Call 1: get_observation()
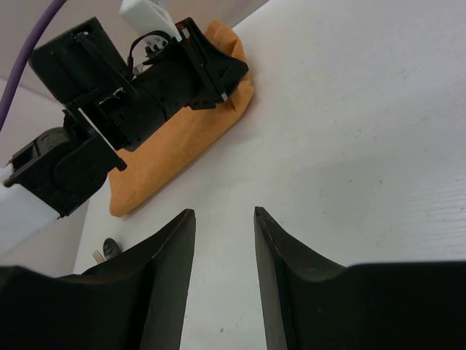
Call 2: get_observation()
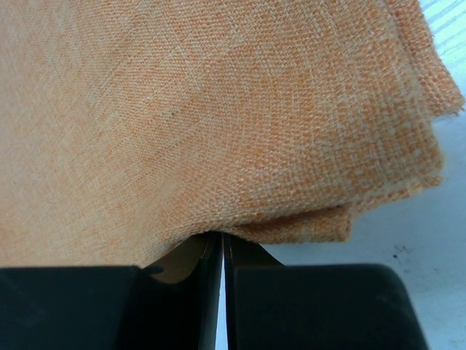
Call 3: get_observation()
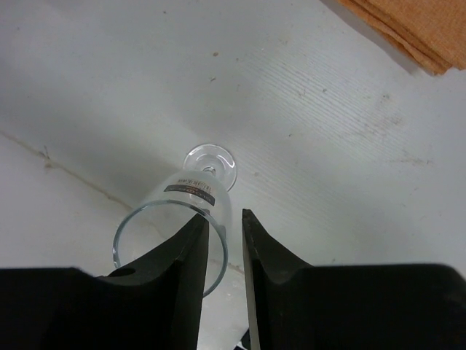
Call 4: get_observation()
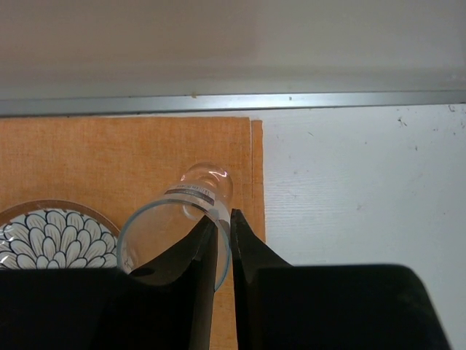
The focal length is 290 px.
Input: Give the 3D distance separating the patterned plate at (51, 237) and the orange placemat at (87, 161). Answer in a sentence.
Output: I get 9.8 cm.
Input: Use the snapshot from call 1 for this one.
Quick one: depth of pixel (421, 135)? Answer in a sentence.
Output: It's 24.7 cm away.
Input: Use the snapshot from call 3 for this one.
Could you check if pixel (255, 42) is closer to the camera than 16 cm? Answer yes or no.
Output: No.
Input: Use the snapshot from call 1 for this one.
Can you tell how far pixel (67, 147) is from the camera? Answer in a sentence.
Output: I'd say 24.4 cm.
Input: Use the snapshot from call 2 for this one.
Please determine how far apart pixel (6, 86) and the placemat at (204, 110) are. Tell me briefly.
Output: About 22.8 cm apart.
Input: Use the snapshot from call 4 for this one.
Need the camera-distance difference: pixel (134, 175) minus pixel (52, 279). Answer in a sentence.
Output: Pixel (134, 175) sits 32.0 cm further back.
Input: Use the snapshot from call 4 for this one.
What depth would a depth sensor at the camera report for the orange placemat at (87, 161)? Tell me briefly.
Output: Looks like 34.9 cm.
